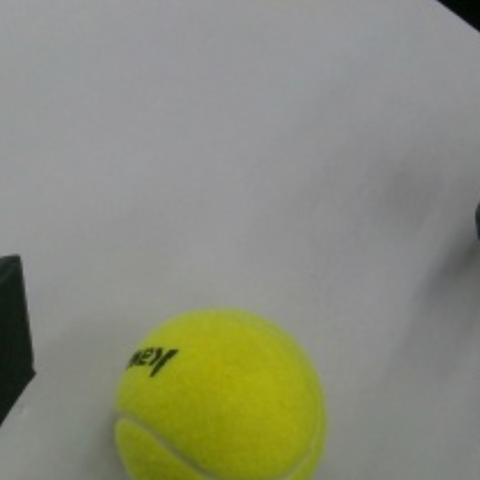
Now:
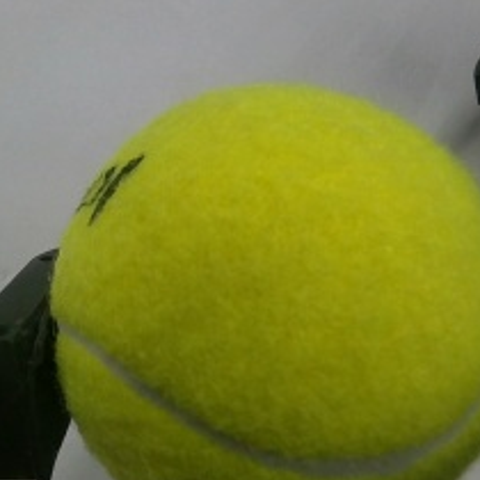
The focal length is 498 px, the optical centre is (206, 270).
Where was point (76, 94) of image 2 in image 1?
[102, 221]
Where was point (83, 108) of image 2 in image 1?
[107, 235]
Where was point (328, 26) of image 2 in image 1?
[337, 153]
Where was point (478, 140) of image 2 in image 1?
[476, 268]
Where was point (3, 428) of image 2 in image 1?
on the gripper
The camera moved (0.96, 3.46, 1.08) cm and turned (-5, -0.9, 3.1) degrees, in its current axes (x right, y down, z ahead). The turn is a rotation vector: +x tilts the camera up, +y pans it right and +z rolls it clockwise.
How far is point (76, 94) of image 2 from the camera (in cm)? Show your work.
In image 1: (102, 221)
Lens distortion: small
With the camera's turn undone = (102, 221) rotated by (5, 0.9, -3.1) degrees = (105, 182)
Shift in y = 182 - 94 = 88 px
Pixels from centre = 182 - 270 = -88 px
Depth = (focal length * move down - pixels from centre * move ahead) / shift = (498 * 3.46 - (-88) * 1.08) / 88 = (1723.08 - (-95.04)) / 88 = 1818.12 / 88 = 20.7 cm
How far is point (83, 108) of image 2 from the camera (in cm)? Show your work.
In image 1: (107, 235)
Lens distortion: small
With the camera's turn undone = (107, 235) rotated by (5, 0.9, -3.1) degrees = (111, 196)
Shift in y = 196 - 108 = 88 px
Pixels from centre = 196 - 270 = -74 px
Depth = (focal length * move down - pixels from centre * move ahead) / shift = (498 * 3.46 - (-74) * 1.08) / 88 = (1723.08 - (-79.92)) / 88 = 1803 / 88 = 20.5 cm
